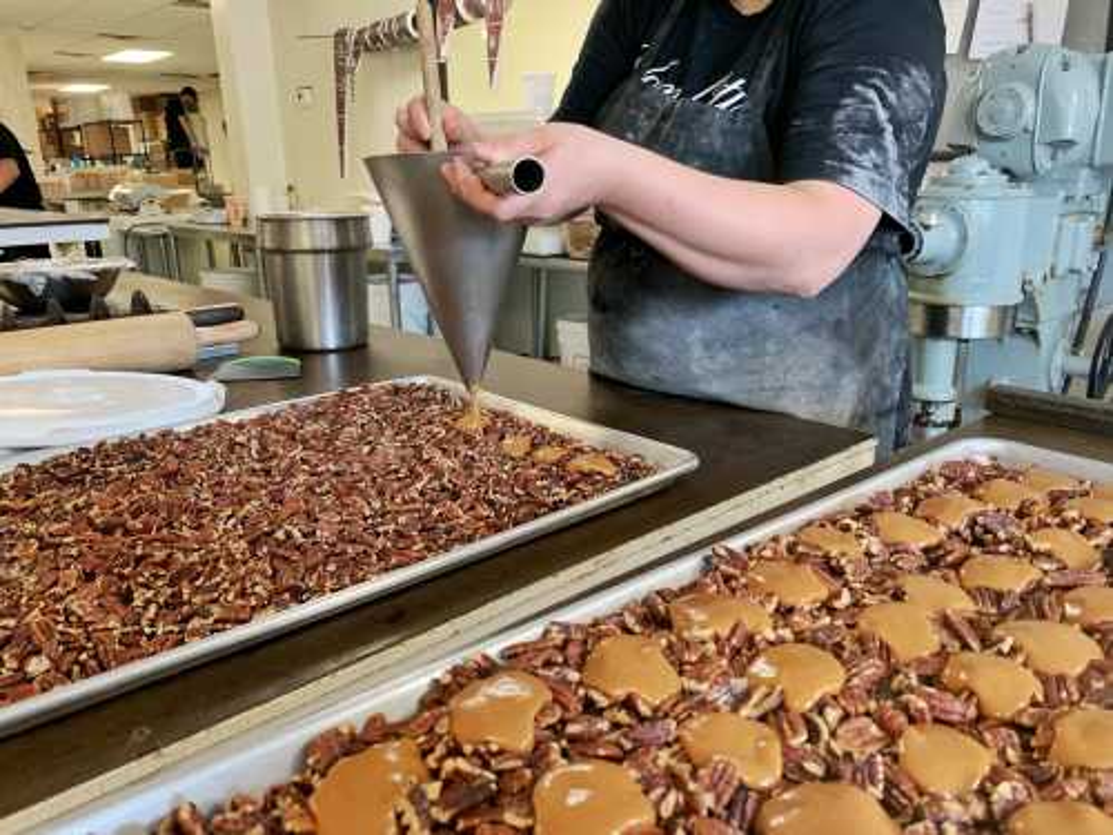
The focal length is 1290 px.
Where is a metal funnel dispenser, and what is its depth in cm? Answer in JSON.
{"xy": [450, 252], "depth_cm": 128.4}
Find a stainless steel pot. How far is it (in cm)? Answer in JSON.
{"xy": [317, 277], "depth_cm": 184.7}
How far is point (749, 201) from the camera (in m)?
1.24
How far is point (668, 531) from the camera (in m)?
1.16
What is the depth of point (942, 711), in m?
0.97
